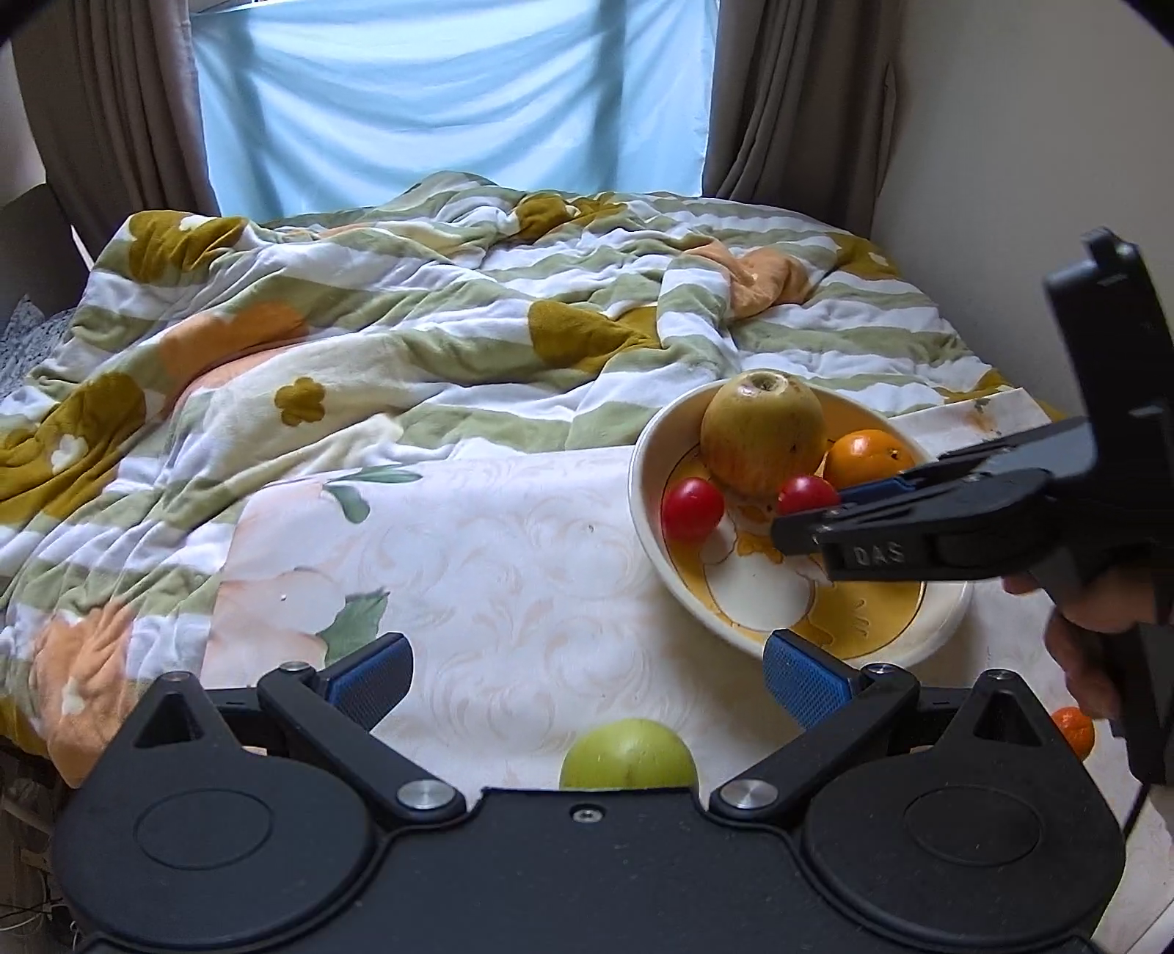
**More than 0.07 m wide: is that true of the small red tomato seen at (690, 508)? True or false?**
false

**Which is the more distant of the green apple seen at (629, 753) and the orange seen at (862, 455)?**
The orange, I'd say.

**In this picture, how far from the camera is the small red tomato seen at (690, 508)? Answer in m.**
0.264 m, roughly.

